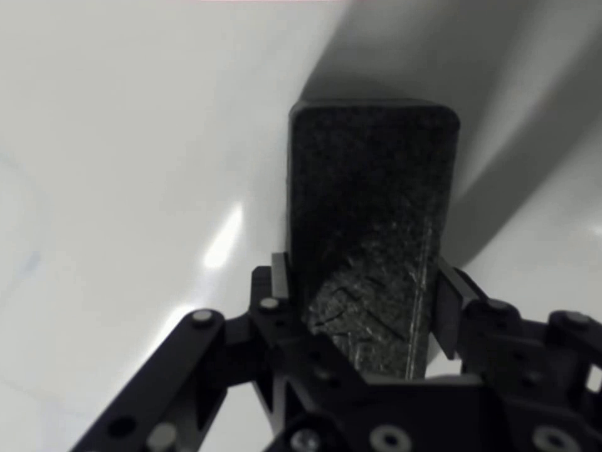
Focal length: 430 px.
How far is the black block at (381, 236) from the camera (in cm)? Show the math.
Physical size ≈ 5.1 cm
Opposite edges: (287, 224), (440, 244)
Size in pixels = sqrt((440 - 287)^2 + (244 - 224)^2) = 154 px
Depth = focal length * physical size / size in pixels = 430 * 5.1 / 154 = 14.2 cm
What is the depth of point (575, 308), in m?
0.186
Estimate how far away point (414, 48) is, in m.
0.152
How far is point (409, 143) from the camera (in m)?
0.131
